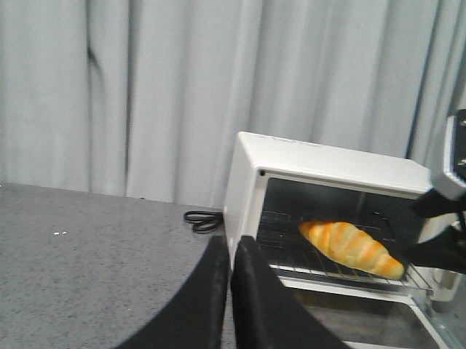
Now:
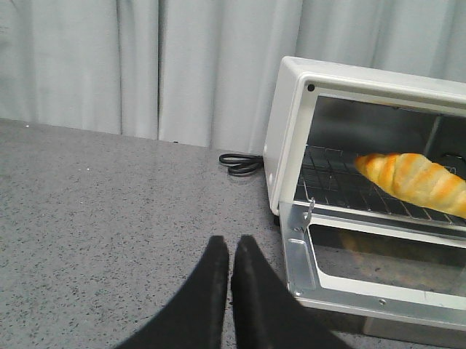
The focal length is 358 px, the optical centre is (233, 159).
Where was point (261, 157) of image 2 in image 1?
[221, 214]
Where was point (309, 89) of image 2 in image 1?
[261, 174]
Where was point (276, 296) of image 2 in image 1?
on the gripper
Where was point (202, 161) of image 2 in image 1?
[168, 218]
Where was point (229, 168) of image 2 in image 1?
[193, 225]
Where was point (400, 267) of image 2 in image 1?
[337, 317]
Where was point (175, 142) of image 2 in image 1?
[142, 199]
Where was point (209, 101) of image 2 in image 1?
[174, 162]
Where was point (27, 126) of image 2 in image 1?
[0, 186]
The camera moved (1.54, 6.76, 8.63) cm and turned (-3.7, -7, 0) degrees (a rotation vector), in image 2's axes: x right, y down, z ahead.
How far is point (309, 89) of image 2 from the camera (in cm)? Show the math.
Same point in image 1: (261, 174)
Lens distortion: small
Without the rotation = (261, 174) rotated by (3.7, 7, 0) degrees = (306, 151)
Parallax in y = 151 - 89 = 62 px
Pixels from centre = 151 - 159 = -8 px
Depth = (focal length * move down - pixels from centre * move ahead) / parallax = (358 * 6.76 - (-8) * 8.63) / 62 = (2420.08 - (-69.04)) / 62 = 2489.12 / 62 = 40.1 cm
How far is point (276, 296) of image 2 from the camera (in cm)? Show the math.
Same point in image 1: it moves with the camera, so can't triangulate
Estimated depth ≈ 7.8 cm
